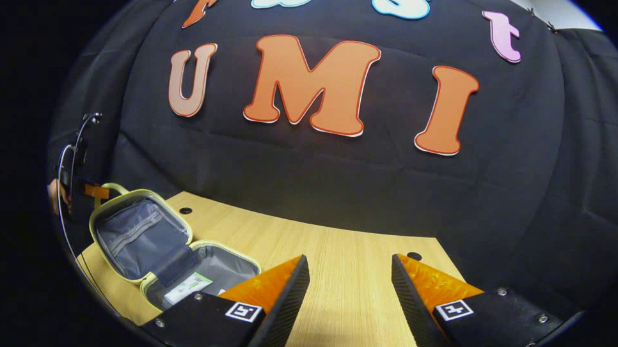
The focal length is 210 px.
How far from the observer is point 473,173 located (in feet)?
1.746

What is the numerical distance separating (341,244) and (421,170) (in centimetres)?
36.4

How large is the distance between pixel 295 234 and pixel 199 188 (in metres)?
0.429

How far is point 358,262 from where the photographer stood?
1.813ft

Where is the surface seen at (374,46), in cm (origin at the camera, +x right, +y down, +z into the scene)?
(16.1, -40.1, 46.3)

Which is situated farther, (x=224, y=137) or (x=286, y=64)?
(x=224, y=137)

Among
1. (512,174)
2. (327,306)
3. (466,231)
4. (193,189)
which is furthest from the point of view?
(193,189)

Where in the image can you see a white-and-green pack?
(188, 287)

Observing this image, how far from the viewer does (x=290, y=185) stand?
2.227 ft

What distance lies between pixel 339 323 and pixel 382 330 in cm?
9.8

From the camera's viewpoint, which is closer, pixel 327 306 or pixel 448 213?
pixel 327 306

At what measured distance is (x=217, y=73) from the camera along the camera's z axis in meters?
0.590

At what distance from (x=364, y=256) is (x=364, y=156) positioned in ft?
1.128

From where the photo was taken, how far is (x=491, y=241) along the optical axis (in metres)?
0.591

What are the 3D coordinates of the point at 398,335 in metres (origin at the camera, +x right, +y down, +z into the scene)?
(0.175, 0.398, 0.289)

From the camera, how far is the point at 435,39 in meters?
0.413

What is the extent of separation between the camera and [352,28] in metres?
0.460

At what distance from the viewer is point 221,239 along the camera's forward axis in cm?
58.0
